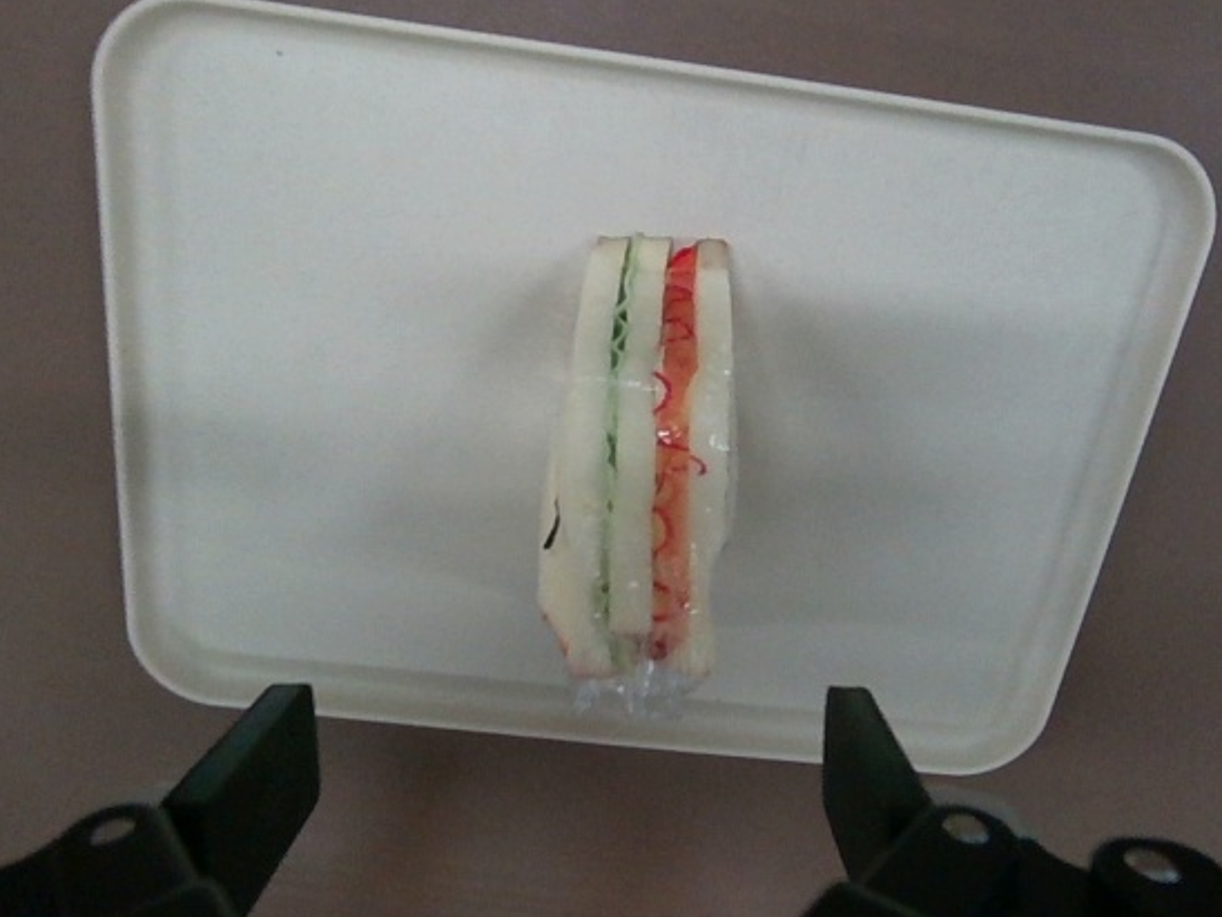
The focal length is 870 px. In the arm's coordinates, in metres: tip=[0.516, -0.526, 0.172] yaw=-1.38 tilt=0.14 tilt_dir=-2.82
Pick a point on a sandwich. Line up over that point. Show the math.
Sandwich: at (641, 480)
Spot straight below the gripper: (590, 514)
Error right in the image ≈ 0.015 m
Error up in the image ≈ 0.008 m
Image right, in the arm's axes = (cos(yaw), sin(yaw)) = (cos(-1.38), sin(-1.38)) = (0.190, -0.982)
Image up, in the arm's axes = (-sin(yaw), cos(yaw)) = (0.982, 0.190)
Move = error right * image right + error up * image up = 0.015 * (0.190, -0.982) + 0.008 * (0.982, 0.190) = (0.011, -0.013) m
Goal = tip + move = (0.516, -0.526) + (0.011, -0.013) = (0.527, -0.539) m
Distance to move = sqrt(0.011^2 + (-0.013)^2) = 0.017 m
Lined up already (within 0.02 m)? 0.017 < 0.02, so yes
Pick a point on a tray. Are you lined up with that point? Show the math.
Tray: at (324, 320)
Spot straight below the gripper: (590, 514)
Error right in the image ≈ -0.097 m
Error up in the image ≈ 0.040 m
Image right, in the arm's axes = (cos(yaw), sin(yaw)) = (cos(-1.38), sin(-1.38)) = (0.190, -0.982)
Image up, in the arm's axes = (-sin(yaw), cos(yaw)) = (0.982, 0.190)
Move = error right * image right + error up * image up = -0.097 * (0.190, -0.982) + 0.040 * (0.982, 0.190) = (0.021, 0.103) m
Goal = tip + move = (0.516, -0.526) + (0.021, 0.103) = (0.537, -0.423) m
Distance to move = sqrt(0.021^2 + 0.103^2) = 0.105 m
Lined up (within 0.02 m)? 0.105 >= 0.02, so no
